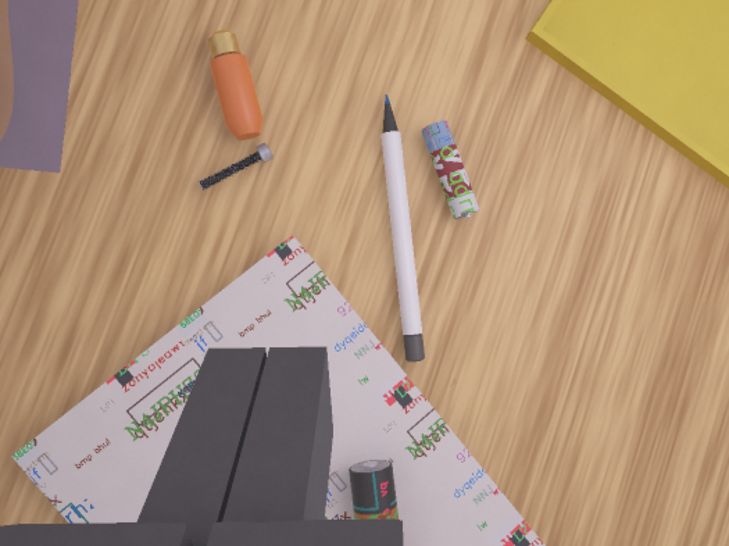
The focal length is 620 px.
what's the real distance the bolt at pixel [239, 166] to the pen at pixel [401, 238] about 89 millimeters
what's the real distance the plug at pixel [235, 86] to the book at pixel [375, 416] about 175 millimeters
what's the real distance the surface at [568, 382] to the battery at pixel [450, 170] about 131 millimeters
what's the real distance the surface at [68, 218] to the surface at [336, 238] about 132 millimeters
